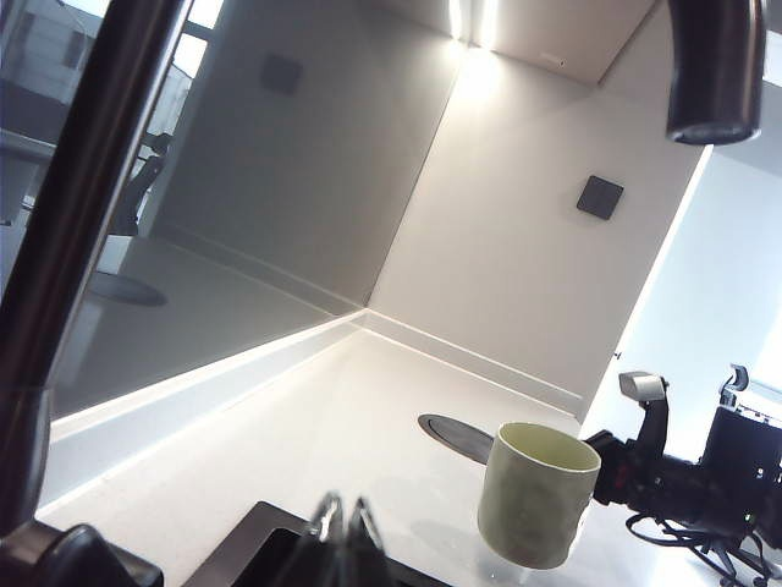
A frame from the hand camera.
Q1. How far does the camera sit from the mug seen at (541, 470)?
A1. approx. 44.2 centimetres

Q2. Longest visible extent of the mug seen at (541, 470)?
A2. approx. 12.4 centimetres

